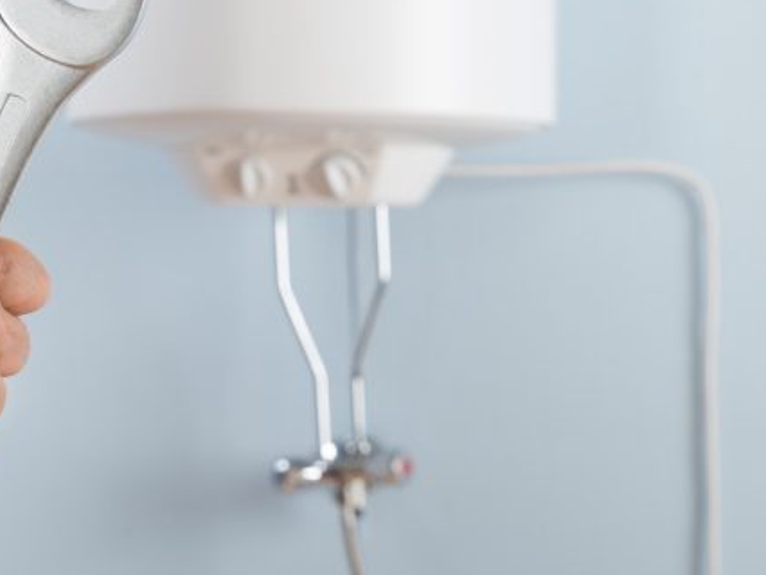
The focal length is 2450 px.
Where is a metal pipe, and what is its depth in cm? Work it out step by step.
Pixel: (302, 336)
Endpoints: (274, 211), (333, 457)
Apparent size = √((333 − 274)² + (457 − 211)²) = 253 px
Real size ≈ 17.3 cm
Depth = focal length × real size / apparent size = 2450 × 17.3 / 253 = 167.5 cm
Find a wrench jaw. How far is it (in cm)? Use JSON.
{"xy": [53, 9], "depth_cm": 100.6}
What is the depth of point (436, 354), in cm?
170.2
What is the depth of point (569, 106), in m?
1.682
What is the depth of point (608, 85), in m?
1.679
